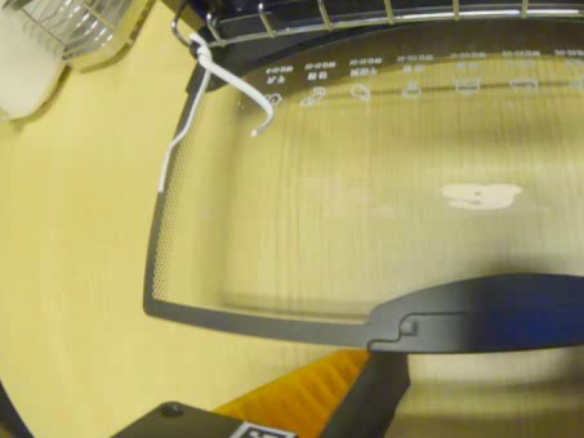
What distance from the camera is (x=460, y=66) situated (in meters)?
0.16

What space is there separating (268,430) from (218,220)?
0.12 metres

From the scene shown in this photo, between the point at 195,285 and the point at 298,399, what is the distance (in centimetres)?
10.0

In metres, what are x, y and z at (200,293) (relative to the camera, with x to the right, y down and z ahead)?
(-0.048, 0.041, 0.200)

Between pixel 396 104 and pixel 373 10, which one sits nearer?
pixel 373 10

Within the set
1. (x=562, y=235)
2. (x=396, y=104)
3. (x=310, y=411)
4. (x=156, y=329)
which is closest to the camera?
(x=310, y=411)

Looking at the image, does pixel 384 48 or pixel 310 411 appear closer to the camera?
pixel 310 411

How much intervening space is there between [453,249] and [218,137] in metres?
0.13

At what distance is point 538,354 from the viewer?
0.425 ft

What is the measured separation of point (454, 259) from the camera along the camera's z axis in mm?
151

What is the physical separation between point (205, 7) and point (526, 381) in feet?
0.75

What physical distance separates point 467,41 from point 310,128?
0.291 feet

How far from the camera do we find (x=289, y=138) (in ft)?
0.64

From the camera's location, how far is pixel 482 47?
16.0 centimetres

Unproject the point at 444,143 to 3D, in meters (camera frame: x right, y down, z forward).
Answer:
(0.063, -0.036, 0.161)

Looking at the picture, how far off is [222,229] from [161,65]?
139 millimetres

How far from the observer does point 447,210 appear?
0.15m

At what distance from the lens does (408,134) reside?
169mm

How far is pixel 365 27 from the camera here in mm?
156

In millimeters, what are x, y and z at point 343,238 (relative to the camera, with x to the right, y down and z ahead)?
(21, 9, 173)

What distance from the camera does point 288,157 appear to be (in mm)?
192

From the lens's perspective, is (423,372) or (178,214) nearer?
(423,372)

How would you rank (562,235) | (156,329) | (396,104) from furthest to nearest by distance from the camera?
(156,329)
(396,104)
(562,235)
